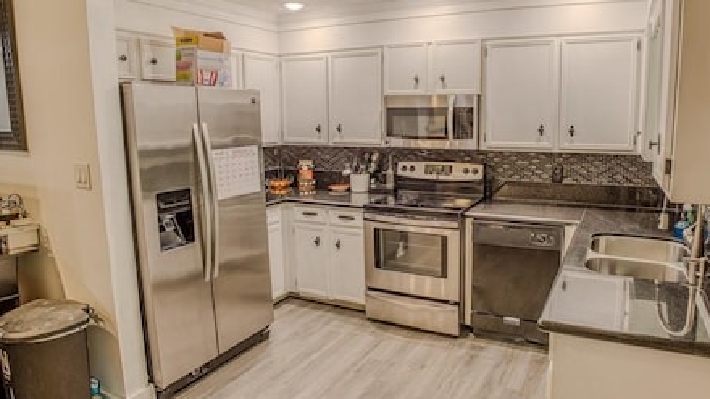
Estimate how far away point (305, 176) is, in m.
4.160
